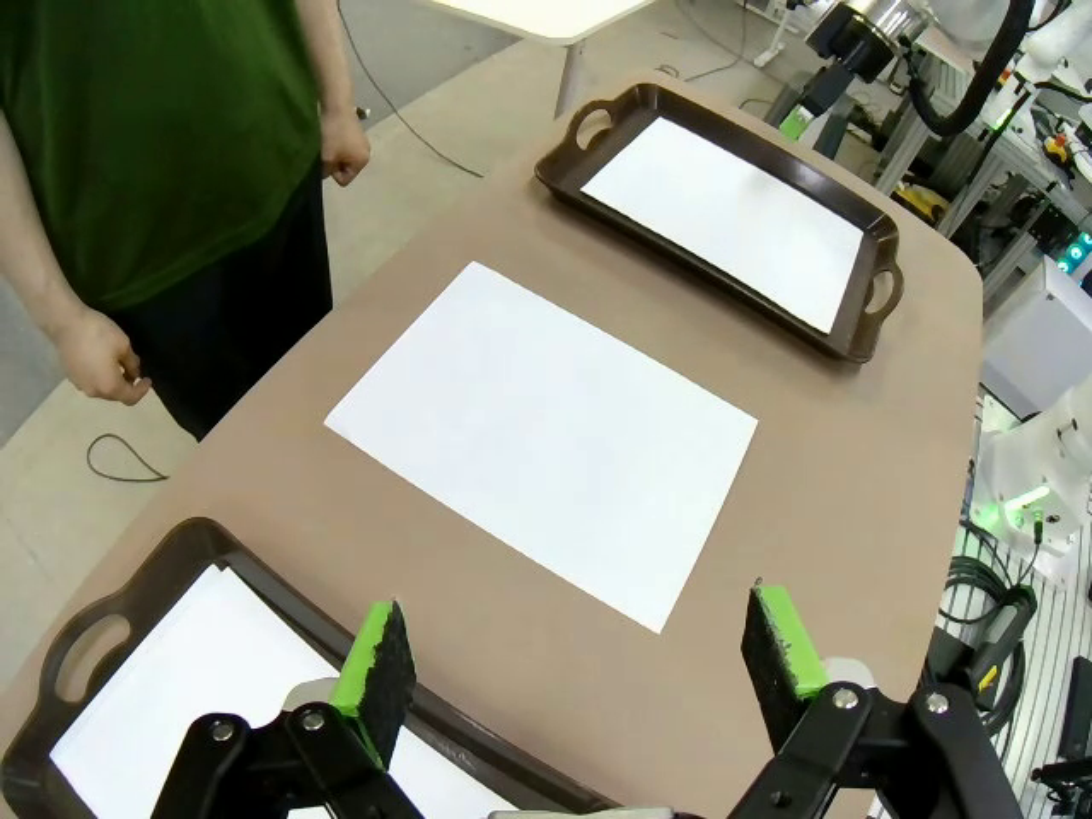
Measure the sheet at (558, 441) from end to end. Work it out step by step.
Physical span ≈ 29.3 cm
Opposite edges: (393, 346), (710, 528)
Span in the image = √((710 − 393)² + (528 − 346)²) = 366 px
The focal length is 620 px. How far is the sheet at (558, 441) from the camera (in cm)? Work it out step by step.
Distance from the camera = focal length × physical span ÷ span in the image = 620 × 29.3 ÷ 366 = 49.6 cm
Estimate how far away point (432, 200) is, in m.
1.840
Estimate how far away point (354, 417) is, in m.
0.460
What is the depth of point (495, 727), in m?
0.370
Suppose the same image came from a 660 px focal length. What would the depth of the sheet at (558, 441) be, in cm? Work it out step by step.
Distance from the camera = focal length × physical span ÷ span in the image = 660 × 29.3 ÷ 366 = 52.8 cm
